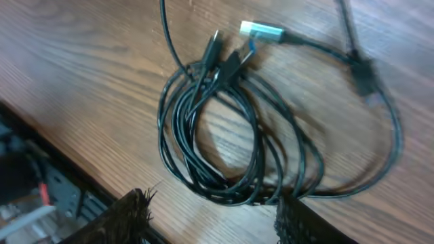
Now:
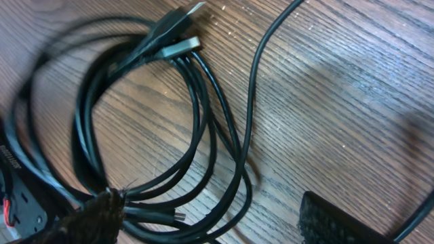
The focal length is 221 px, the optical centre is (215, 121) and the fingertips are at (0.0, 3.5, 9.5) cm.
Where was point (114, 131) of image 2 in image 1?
[123, 113]
